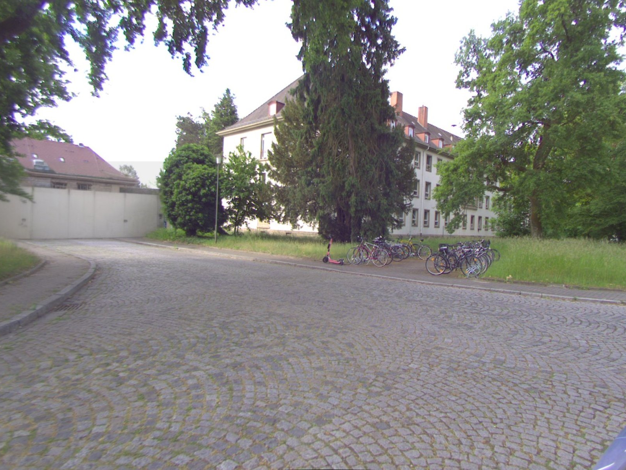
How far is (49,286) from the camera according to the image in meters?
8.43

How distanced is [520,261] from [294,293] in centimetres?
855

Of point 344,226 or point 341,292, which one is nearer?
point 341,292

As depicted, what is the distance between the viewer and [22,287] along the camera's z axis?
27.2 ft

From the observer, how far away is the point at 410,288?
9.56 metres

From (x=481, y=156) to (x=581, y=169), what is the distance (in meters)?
7.69

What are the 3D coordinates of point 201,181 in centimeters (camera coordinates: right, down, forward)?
(-742, -344, 2621)

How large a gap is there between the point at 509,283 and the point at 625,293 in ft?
9.21

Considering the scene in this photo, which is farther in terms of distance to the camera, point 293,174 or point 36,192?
point 36,192

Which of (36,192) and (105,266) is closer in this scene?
(105,266)

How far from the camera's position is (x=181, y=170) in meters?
27.5

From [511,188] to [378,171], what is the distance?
16573 millimetres

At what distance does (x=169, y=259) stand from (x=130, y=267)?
2489 mm

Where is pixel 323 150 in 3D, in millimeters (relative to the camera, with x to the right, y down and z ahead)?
(613, -4670, 22193)

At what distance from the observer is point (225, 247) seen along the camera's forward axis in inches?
893

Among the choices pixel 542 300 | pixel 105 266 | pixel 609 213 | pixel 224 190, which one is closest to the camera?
pixel 542 300

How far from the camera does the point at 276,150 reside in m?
22.6

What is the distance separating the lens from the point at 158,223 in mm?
37705

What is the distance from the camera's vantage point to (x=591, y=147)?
97.8ft

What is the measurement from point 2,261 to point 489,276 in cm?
1393

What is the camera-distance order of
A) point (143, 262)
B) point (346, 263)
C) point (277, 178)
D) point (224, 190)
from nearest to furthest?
1. point (143, 262)
2. point (346, 263)
3. point (277, 178)
4. point (224, 190)

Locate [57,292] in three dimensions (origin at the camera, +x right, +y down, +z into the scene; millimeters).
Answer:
(-4994, 1084, 7844)

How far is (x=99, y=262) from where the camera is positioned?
1432cm
